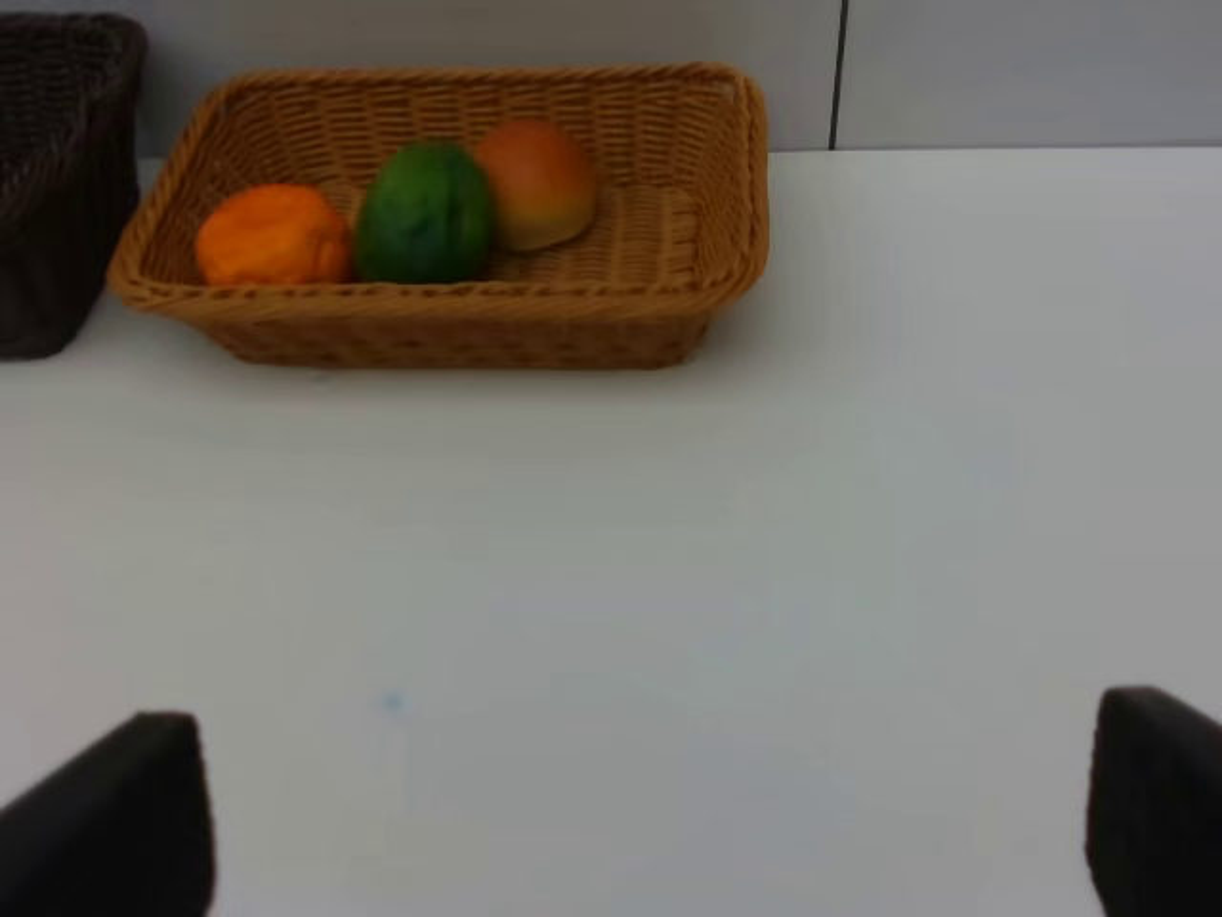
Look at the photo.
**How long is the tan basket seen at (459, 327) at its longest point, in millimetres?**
approx. 289 mm

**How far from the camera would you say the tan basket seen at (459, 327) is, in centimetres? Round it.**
approx. 51 cm

